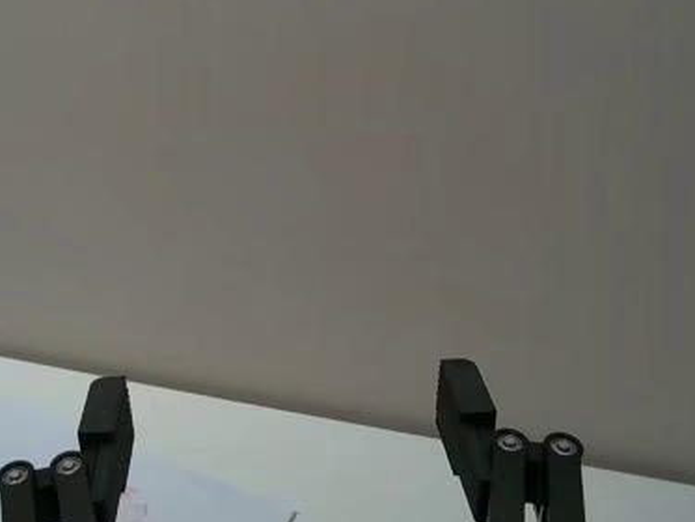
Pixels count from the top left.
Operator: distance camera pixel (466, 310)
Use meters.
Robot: 0.429 meters
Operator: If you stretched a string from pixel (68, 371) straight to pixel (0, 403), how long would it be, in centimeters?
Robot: 5.1 centimeters
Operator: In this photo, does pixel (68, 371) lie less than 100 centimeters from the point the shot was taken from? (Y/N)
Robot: Y
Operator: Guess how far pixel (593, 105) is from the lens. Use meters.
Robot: 0.358 meters
